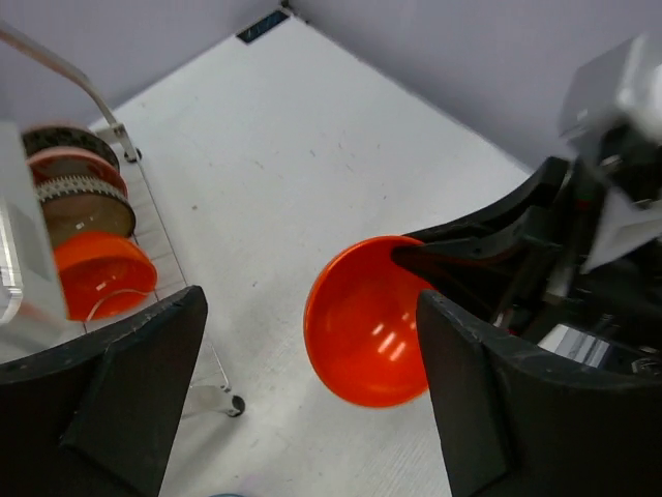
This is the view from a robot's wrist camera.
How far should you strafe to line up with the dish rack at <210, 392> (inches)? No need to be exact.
left 4
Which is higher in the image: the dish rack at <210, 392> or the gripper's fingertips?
the gripper's fingertips
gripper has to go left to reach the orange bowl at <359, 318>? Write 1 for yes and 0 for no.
0
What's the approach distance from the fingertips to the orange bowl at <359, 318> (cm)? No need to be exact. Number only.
7
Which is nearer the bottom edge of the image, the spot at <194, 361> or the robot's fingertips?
the spot at <194, 361>
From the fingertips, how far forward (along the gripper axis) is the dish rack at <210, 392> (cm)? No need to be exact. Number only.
4
